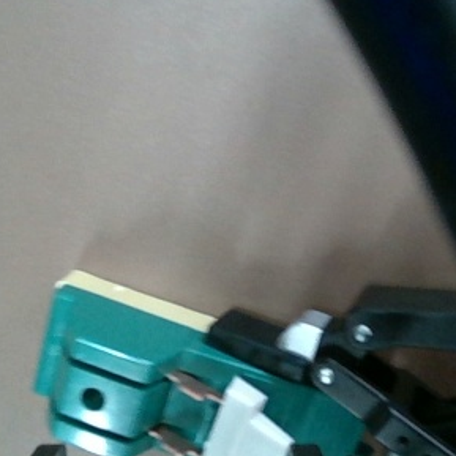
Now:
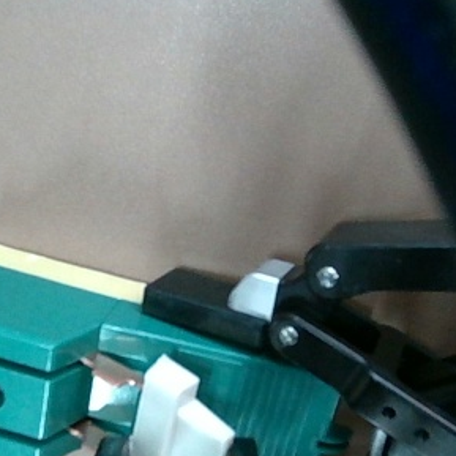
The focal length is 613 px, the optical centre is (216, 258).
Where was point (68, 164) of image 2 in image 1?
[153, 215]
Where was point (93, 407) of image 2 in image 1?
[168, 415]
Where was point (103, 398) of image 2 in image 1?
[176, 408]
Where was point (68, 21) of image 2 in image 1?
[165, 103]
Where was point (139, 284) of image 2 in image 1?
[203, 315]
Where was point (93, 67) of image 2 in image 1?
[182, 140]
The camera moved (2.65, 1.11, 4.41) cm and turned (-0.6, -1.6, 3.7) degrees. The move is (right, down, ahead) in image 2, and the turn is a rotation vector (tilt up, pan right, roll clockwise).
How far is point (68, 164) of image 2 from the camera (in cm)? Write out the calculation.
Same point in image 1: (153, 215)
Lens distortion: small
Corrected for the turn = (153, 215) rotated by (0.6, 1.6, -3.7) degrees = (167, 212)
Disparity in x = 167 − 68 = 99 px
Pixels from centre = 167 − 216 = -49 px
Depth = (focal length × move right − pixels from centre × move ahead) ÷ disparity = (613 × 2.65 − (-49) × 4.41) ÷ 99 = (1624.45 − (-216.09)) ÷ 99 = 1840.54 ÷ 99 = 18.6 cm
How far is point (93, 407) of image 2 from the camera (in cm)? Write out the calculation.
Same point in image 1: (168, 415)
Lens distortion: small
Corrected for the turn = (168, 415) rotated by (0.6, 1.6, -3.7) degrees = (195, 410)
Disparity in x = 195 − 93 = 102 px
Pixels from centre = 195 − 216 = -21 px
Depth = (focal length × move right − pixels from centre × move ahead) ÷ disparity = (613 × 2.65 − (-21) × 4.41) ÷ 102 = (1624.45 − (-92.61)) ÷ 102 = 1717.06 ÷ 102 = 16.8 cm
